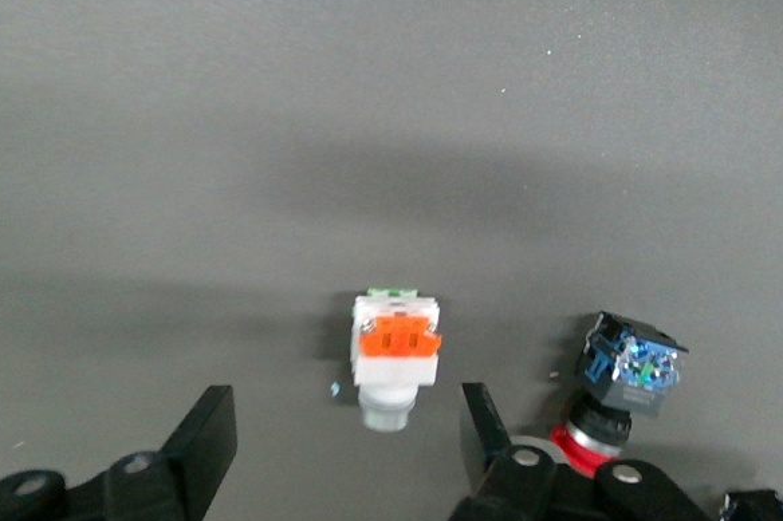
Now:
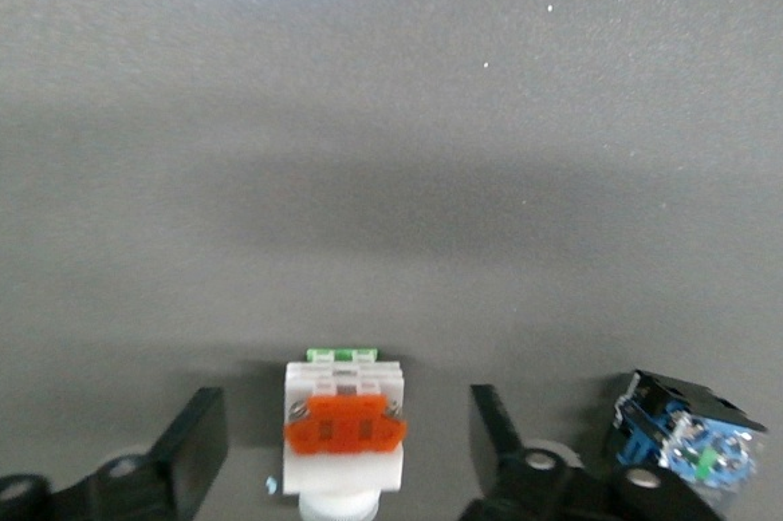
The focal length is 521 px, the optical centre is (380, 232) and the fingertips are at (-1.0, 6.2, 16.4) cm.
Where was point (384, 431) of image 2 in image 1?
[425, 343]
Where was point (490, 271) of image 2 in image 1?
[498, 236]
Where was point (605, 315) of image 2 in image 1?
[580, 270]
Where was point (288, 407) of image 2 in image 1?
[359, 325]
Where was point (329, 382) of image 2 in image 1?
[387, 309]
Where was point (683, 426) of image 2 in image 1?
[630, 347]
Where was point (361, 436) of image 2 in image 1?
[409, 345]
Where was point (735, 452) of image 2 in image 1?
[666, 366]
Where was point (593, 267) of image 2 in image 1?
[572, 235]
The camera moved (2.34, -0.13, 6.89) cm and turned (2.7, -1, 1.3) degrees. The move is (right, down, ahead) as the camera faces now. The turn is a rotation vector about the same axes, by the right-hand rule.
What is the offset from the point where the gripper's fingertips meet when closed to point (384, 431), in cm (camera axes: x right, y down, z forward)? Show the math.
Same point in image 1: (425, 343)
Lens distortion: small
With the camera's turn undone = (425, 343) rotated by (-2.7, 1, -1.3) degrees = (438, 368)
Parallax in y = 368 - 431 = -63 px
Pixels from centre = 368 - 232 = 136 px
Depth = (focal length × move down - pixels from centre × move ahead) / parallax = (521 × (-0.13) - 136 × 6.89) / (-63) = (-67.73 - 937.04) / (-63) = -1004.77 / (-63) = 15.9 cm
Right of the camera = (x - centre x) × depth / focal length = (384 - 380) × 15.9 / 521 = 0.1 cm
Down from the camera = (y - centre y) × depth / focal length = (431 - 232) × 15.9 / 521 = 6.1 cm
Offset = (right, down, depth) - fingertips = (0.1, 6.1, 15.9) - (-1.0, 6.2, 16.4) = (1.1, -0.1, -0.5) cm
Between the fingers? yes
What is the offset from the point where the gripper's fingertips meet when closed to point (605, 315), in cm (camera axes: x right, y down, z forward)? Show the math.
Same point in image 1: (580, 270)
Lens distortion: small
With the camera's turn undone = (580, 270) rotated by (-2.7, 1, -1.3) degrees = (593, 290)
Parallax in y = 290 - 315 = -25 px
Pixels from centre = 290 - 232 = 58 px
Depth = (focal length × move down - pixels from centre × move ahead) / parallax = (521 × (-0.13) - 58 × 6.89) / (-25) = (-67.73 - 399.62) / (-25) = -467.35 / (-25) = 18.7 cm
Right of the camera = (x - centre x) × depth / focal length = (605 - 380) × 18.7 / 521 = 8.1 cm
Down from the camera = (y - centre y) × depth / focal length = (315 - 232) × 18.7 / 521 = 3.0 cm
Offset = (right, down, depth) - fingertips = (8.1, 3.0, 18.7) - (-1.0, 6.2, 16.4) = (9.1, -3.2, 2.3) cm
Between the fingers? no
